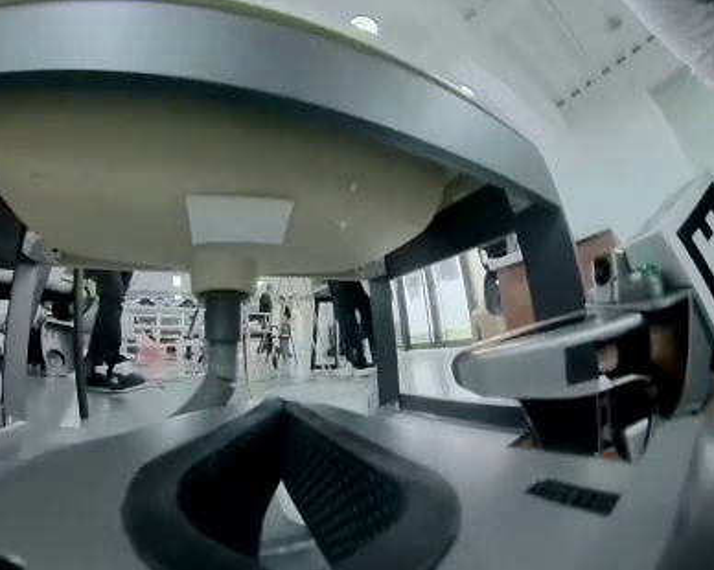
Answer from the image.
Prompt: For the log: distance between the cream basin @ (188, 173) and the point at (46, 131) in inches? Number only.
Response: 4.3

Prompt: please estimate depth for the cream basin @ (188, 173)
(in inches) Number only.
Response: 6.7

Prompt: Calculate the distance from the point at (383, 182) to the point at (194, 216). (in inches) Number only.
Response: 6.9

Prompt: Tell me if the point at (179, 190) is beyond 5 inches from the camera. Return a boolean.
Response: True

